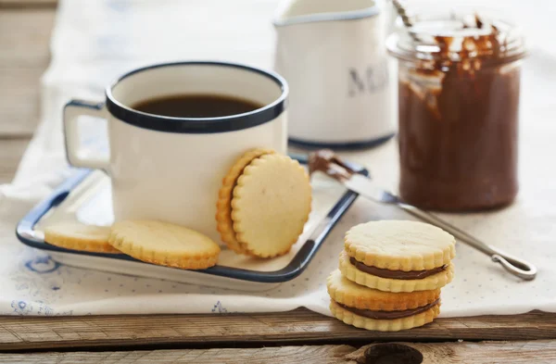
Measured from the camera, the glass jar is 28 inches away.
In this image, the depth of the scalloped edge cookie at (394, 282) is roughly 23 inches.
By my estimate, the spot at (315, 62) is 31 inches from the camera.
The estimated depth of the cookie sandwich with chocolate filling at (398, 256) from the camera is 23 inches.
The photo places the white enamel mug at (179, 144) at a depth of 25 inches.
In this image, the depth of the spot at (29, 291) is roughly 25 inches.
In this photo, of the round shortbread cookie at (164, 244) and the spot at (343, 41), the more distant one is the spot at (343, 41).
